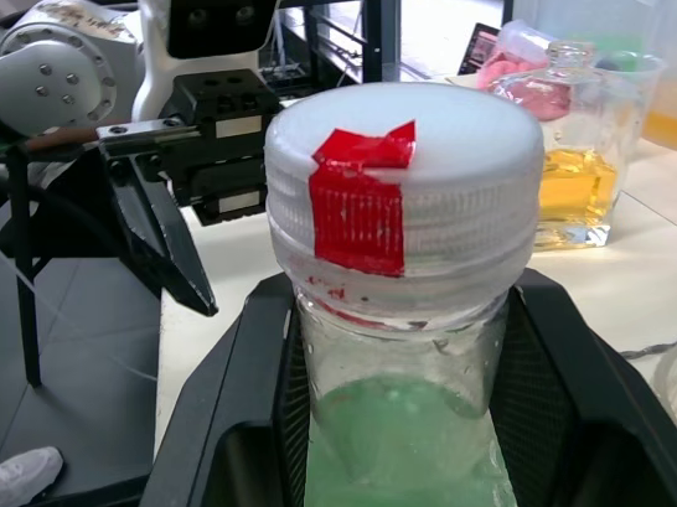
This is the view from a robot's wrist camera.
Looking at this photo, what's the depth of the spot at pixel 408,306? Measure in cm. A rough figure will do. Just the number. 6
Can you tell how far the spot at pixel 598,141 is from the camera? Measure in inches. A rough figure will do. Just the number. 12
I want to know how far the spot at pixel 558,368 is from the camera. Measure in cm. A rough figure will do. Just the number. 6
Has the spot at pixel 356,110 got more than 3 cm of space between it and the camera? yes
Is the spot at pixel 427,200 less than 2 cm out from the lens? no
